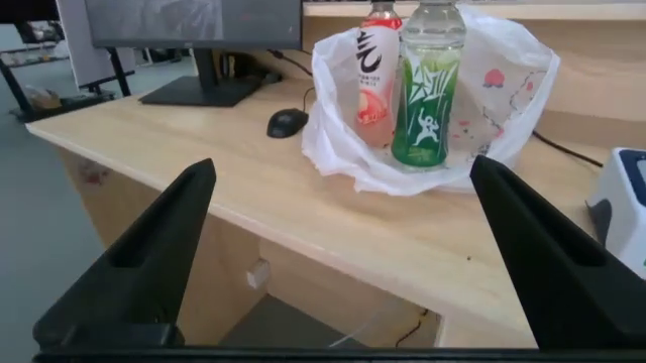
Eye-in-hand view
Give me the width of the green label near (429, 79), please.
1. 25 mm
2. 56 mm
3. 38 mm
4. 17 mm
2. 56 mm
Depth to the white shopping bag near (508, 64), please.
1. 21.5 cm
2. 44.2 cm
2. 44.2 cm
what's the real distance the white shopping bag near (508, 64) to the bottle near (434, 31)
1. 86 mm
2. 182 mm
2. 182 mm
